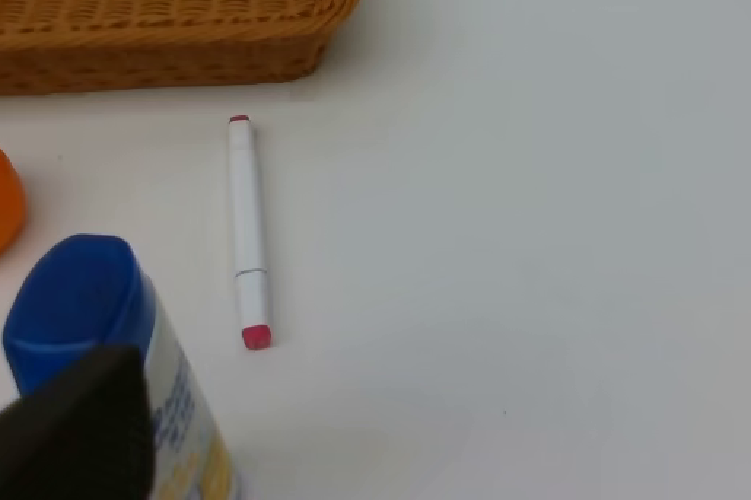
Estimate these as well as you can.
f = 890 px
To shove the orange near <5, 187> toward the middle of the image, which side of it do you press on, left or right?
left
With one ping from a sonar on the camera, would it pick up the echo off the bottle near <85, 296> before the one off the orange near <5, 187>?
yes
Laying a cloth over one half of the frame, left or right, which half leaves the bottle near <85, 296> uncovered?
right
